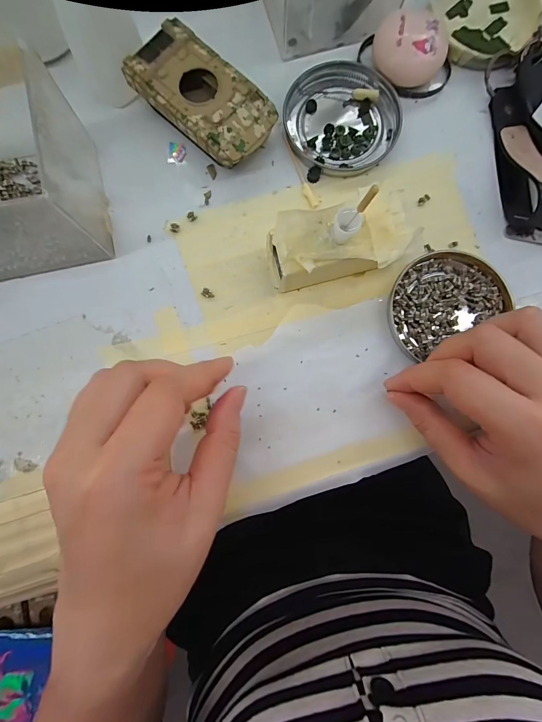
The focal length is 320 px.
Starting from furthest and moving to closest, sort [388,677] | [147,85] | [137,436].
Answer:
1. [147,85]
2. [388,677]
3. [137,436]

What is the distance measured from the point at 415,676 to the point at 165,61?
397mm

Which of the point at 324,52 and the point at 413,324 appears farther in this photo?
the point at 324,52

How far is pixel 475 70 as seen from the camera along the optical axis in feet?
0.754

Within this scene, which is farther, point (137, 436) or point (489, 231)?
point (489, 231)

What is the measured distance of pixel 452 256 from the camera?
0.702 ft

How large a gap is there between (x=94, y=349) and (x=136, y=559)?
0.463ft

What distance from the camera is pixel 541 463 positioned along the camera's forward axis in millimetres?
143

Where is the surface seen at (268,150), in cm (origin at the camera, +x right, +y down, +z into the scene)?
(-0.2, -14.8, 22.6)

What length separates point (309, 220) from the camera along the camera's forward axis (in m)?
0.186

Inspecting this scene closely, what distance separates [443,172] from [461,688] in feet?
1.014

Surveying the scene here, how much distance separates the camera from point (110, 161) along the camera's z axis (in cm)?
22.5

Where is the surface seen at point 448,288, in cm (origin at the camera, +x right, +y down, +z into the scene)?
(11.7, -4.8, 21.2)

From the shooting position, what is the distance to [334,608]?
0.263 metres

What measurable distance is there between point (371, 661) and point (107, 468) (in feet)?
0.663

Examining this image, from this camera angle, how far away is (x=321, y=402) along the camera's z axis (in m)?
0.210

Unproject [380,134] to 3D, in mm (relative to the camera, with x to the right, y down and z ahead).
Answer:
(78, -160, 228)

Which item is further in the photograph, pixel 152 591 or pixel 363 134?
pixel 363 134

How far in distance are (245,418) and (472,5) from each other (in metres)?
0.342

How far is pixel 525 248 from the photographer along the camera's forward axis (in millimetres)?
219

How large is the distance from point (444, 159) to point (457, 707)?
324mm

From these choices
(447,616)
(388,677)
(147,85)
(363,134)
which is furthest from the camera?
(447,616)

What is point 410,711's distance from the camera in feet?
0.535
